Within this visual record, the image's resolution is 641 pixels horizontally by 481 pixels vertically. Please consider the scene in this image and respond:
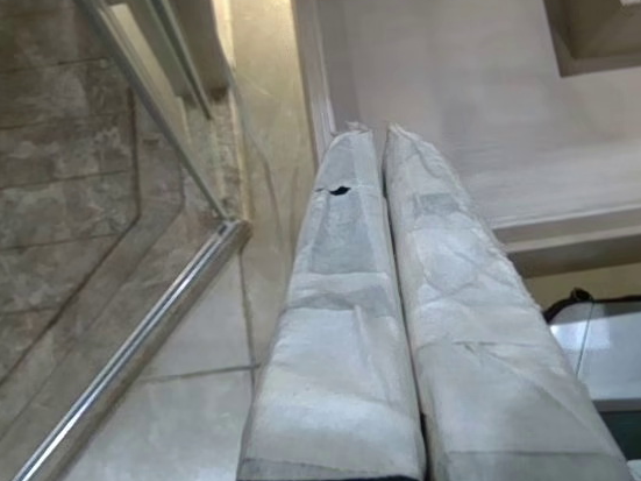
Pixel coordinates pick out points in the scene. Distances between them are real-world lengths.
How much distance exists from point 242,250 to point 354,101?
30.9 cm

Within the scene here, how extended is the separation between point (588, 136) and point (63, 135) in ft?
2.103

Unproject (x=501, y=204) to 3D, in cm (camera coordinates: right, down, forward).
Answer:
(16.6, -3.3, 70.6)

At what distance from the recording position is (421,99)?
0.725 meters

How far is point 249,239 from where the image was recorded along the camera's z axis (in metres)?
0.964

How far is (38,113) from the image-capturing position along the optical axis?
0.973 m

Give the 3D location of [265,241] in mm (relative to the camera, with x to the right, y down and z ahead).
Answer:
(-73, 2, 963)

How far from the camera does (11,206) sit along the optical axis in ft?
3.094

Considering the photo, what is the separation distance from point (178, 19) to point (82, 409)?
455 millimetres

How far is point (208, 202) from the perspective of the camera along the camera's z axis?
85.6 centimetres

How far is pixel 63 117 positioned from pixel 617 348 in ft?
2.347

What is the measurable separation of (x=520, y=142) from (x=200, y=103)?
39.9cm

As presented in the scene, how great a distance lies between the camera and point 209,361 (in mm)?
931

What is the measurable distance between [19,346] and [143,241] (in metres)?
0.190

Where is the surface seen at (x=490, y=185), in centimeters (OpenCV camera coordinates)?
(15.6, -5.1, 70.9)

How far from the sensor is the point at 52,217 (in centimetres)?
94.2

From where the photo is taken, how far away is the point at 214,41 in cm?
81.1

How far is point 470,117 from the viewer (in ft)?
2.371
